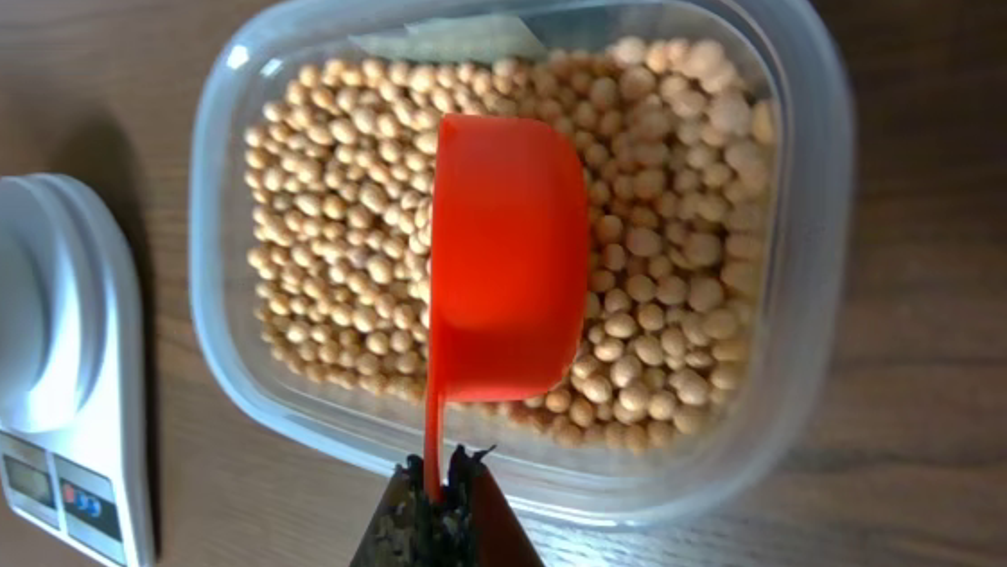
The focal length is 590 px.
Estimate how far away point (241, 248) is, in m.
0.18
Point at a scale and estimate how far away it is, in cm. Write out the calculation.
Position in the image: (67, 431)
Edges: (45, 175), (85, 553)
Size in the image = sqrt((85 - 45)^2 + (553 - 175)^2) = 380 px
Physical size ≈ 22.2 cm
Depth = focal length * physical size / size in the image = 590 * 22.2 / 380 = 34.5 cm
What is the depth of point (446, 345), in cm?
9.7
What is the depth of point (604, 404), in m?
0.14
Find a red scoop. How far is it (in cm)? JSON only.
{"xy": [510, 203], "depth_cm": 9.9}
